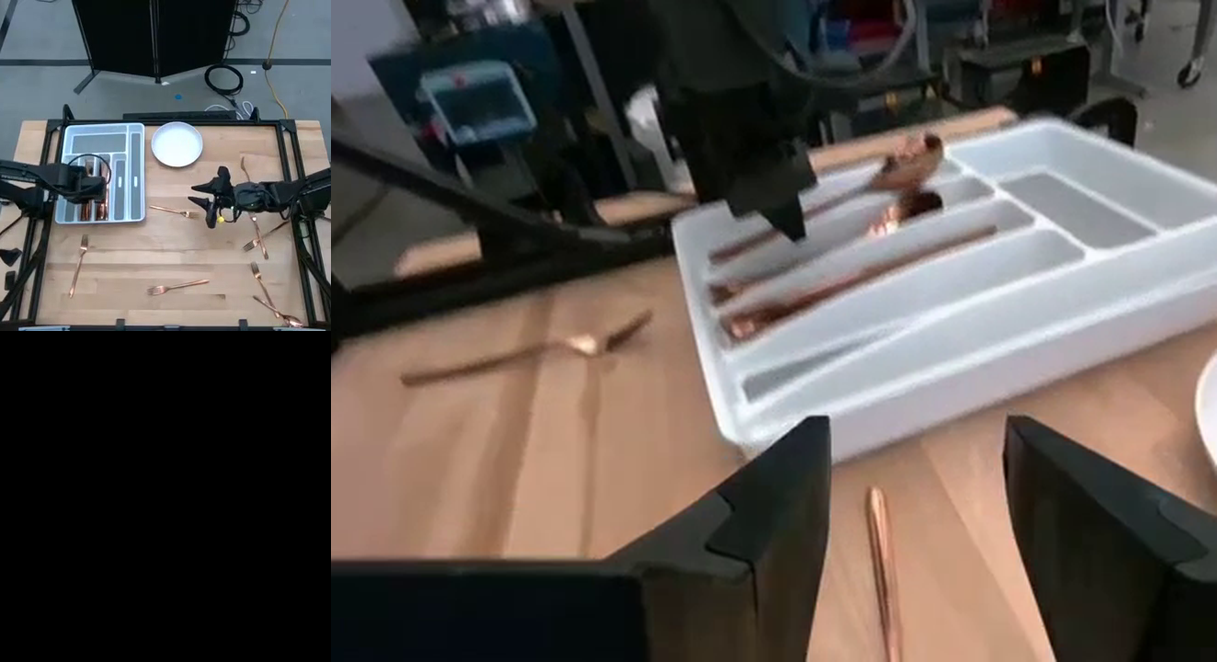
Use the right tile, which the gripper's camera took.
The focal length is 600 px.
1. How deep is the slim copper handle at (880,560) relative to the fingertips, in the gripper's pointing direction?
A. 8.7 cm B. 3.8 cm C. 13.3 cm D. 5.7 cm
C
